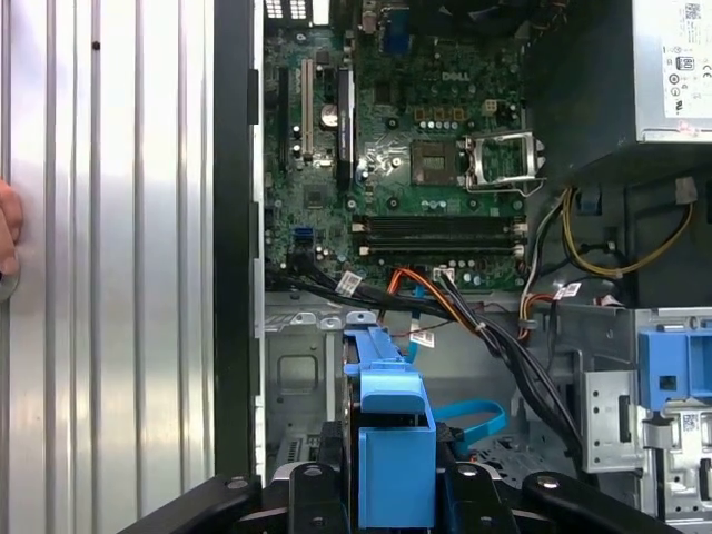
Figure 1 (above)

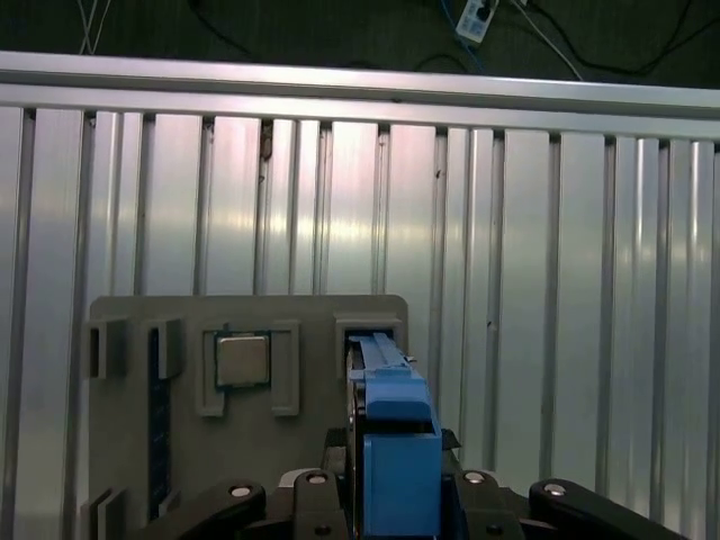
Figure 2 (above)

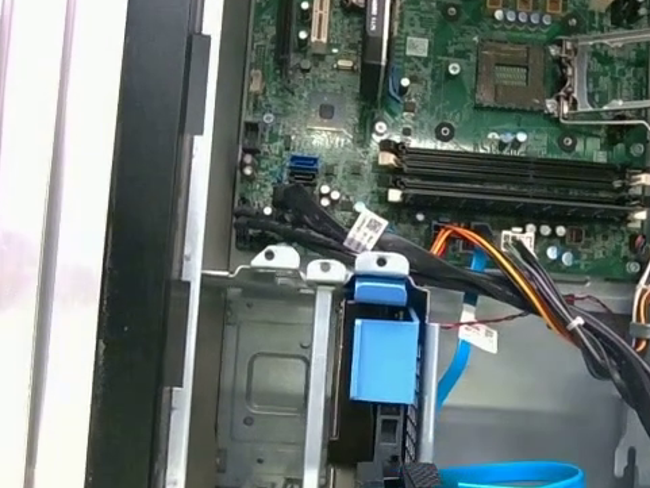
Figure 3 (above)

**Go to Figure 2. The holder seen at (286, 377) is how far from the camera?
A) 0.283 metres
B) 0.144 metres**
A) 0.283 metres

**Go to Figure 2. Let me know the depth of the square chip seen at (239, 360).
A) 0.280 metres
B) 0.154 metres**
A) 0.280 metres

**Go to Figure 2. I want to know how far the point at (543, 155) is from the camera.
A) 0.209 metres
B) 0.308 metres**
B) 0.308 metres

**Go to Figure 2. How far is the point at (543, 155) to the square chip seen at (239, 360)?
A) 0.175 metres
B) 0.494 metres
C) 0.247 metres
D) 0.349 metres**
C) 0.247 metres

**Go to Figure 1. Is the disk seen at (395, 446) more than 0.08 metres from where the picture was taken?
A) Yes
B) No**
A) Yes

